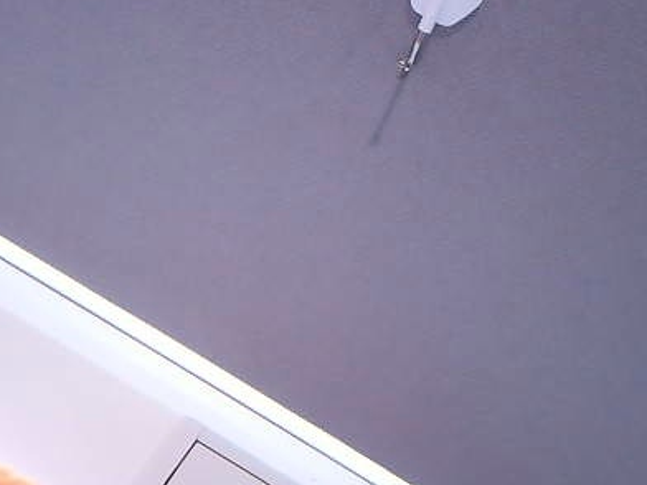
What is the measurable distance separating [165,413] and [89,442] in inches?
1.90

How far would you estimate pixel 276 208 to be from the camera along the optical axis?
0.368 metres

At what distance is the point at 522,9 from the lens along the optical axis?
0.306 metres

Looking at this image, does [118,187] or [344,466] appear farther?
[344,466]

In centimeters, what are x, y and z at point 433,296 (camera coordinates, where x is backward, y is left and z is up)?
(-36.3, -5.3, -2.6)

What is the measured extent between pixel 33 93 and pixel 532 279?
258 mm

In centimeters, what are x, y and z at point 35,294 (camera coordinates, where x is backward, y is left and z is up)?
(-42.9, 16.4, -3.0)

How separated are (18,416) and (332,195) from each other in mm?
183

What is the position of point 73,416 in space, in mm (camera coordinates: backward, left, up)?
(-369, 124, -86)

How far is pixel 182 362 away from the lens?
430mm

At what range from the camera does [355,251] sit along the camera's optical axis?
1.197 feet

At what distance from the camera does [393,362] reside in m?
0.383

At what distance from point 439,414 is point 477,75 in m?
0.174

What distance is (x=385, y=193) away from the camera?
13.77 inches

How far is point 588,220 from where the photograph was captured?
0.329m

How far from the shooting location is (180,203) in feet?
1.249

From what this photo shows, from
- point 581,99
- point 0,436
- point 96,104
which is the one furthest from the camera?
point 96,104

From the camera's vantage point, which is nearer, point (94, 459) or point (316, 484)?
point (94, 459)

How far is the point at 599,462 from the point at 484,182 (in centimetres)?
15.9

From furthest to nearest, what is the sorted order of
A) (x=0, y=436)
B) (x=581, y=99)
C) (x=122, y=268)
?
(x=122, y=268) → (x=0, y=436) → (x=581, y=99)

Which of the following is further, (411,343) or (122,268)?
(122,268)

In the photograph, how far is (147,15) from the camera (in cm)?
34.9

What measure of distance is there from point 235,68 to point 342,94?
5.1cm
